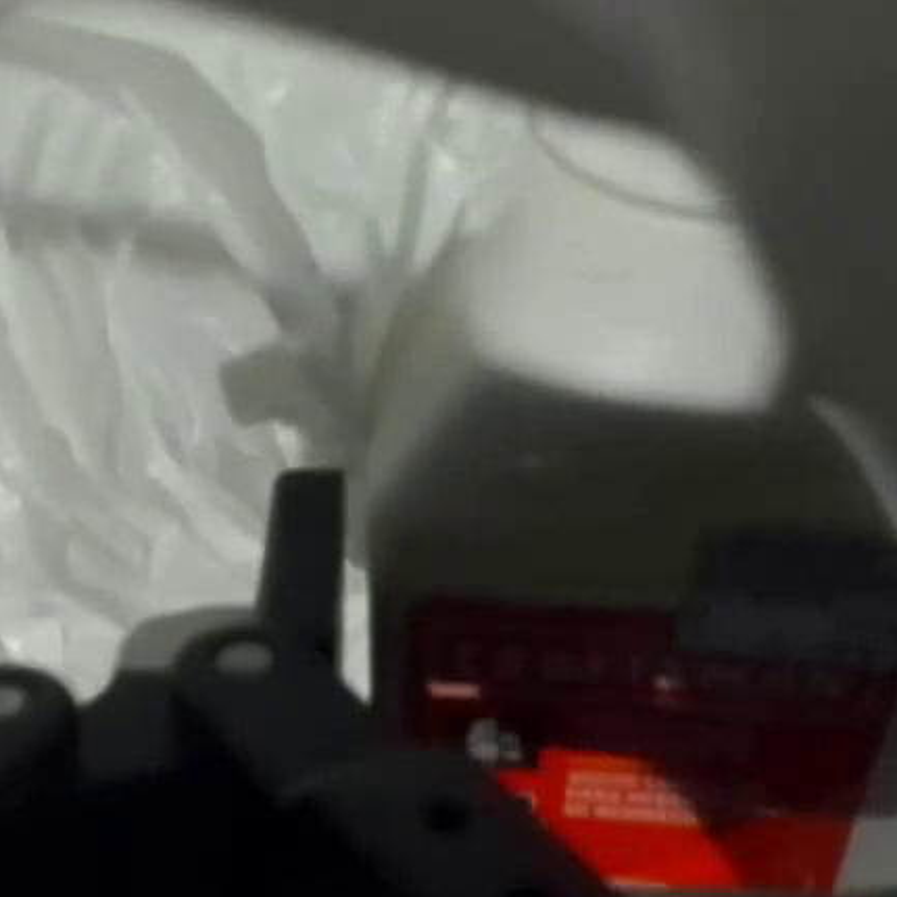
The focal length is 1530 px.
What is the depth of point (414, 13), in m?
0.138
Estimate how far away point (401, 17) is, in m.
0.138
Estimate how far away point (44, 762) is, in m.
0.108
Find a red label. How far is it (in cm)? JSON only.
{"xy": [685, 758], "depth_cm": 15.1}
